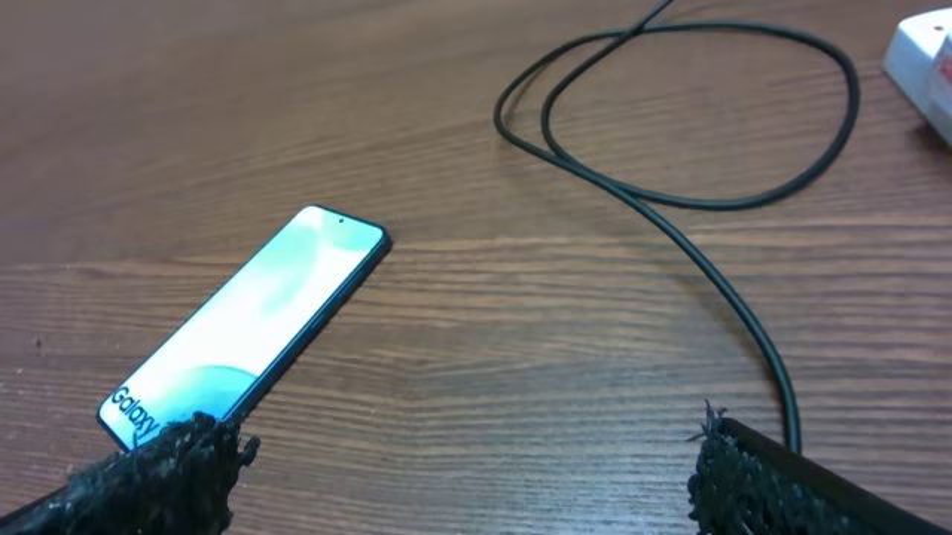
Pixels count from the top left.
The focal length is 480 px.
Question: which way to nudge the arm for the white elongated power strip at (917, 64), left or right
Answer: right

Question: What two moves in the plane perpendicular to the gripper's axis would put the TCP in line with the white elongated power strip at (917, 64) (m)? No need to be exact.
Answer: 0.21 m right and 0.06 m up

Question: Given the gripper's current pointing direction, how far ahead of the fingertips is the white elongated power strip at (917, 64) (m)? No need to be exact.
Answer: 0.18 m

